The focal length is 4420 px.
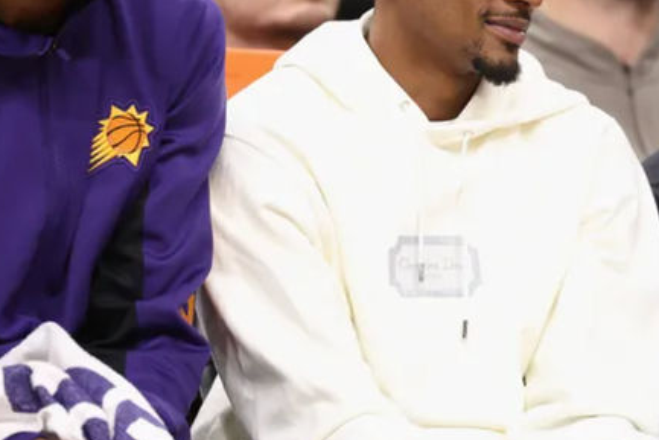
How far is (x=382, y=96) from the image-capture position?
828 cm

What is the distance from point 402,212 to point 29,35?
85 centimetres

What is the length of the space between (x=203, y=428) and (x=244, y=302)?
0.76 meters

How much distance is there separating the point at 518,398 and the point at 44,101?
3.50 ft

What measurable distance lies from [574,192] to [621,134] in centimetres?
30

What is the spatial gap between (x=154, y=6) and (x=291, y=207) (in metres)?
0.44

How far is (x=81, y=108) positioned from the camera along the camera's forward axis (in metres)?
7.62

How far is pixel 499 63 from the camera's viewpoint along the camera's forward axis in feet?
27.2

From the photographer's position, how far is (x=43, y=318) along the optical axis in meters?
7.59

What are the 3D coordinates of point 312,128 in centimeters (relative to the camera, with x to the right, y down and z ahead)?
(-3, -17, 817)

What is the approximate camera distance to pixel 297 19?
1091 centimetres

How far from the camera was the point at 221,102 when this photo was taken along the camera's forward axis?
318 inches

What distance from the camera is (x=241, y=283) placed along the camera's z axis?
7898 mm

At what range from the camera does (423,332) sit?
789cm

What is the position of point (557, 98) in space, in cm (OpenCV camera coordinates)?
(44, -23, 848)

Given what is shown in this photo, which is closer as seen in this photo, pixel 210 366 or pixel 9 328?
pixel 9 328

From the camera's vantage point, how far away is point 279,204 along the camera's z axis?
7.91m

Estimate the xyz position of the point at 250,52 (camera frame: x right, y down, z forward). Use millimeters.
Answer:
(-182, -385, 10168)

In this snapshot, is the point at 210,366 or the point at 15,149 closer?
the point at 15,149

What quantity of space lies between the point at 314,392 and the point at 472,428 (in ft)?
1.19
